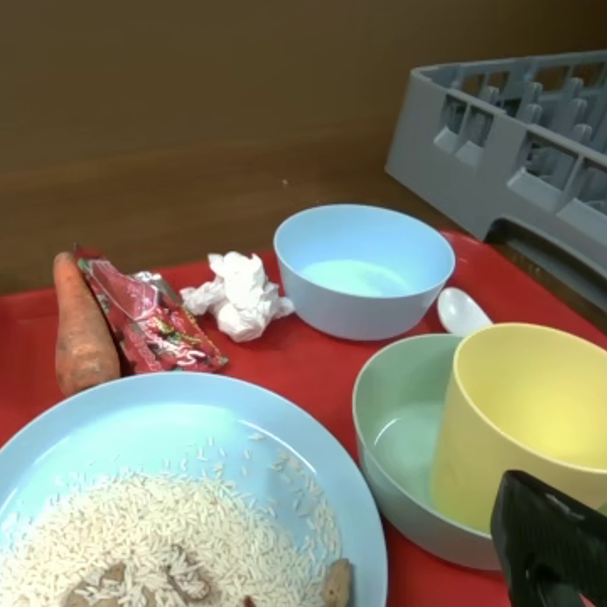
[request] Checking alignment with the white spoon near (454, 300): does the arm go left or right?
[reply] Right, that's it.
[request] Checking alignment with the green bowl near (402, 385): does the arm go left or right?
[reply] Right, that's it.
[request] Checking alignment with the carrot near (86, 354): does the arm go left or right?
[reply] Left, that's it.
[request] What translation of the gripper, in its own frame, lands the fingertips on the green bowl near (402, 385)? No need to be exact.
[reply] The TCP reaches the green bowl near (402, 385) after a tool-frame translation of 4 in to the right, 4 in down and 7 in forward.
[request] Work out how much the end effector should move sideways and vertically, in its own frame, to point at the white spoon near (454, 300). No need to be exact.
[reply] Move 6 in to the right and 4 in down.
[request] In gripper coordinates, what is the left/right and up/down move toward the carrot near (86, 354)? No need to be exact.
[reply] To center the carrot near (86, 354) on the tool axis, the gripper moves 3 in to the left and 3 in down.
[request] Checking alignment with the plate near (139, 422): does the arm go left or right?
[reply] Left, that's it.
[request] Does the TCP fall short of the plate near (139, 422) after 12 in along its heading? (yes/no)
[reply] no
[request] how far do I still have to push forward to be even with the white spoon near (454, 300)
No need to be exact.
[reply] Approximately 11 in.
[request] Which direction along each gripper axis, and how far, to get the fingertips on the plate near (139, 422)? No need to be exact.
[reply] The fingertips will meet the plate near (139, 422) after a gripper-frame move of 2 in to the left, 5 in down and 7 in forward.
